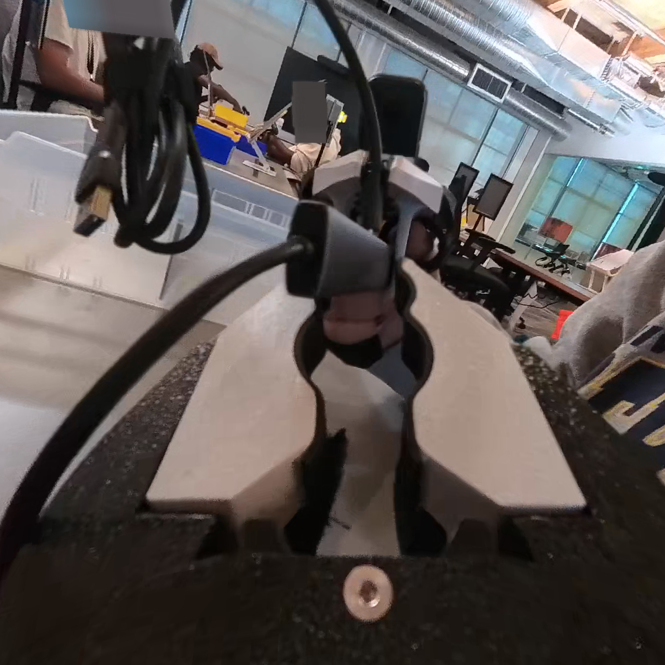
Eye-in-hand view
the spot at pixel 608,250 z distance from camera:
456.4 centimeters
straight-line distance the spot at pixel 430,211 to the spot at pixel 1,337:
25.6 centimeters
the spot at pixel 369,302 depth:
24.2 centimeters
depth reading for the spot at pixel 111,657:
4.9 centimeters
measured depth of the spot at pixel 464,42:
460.6 centimeters
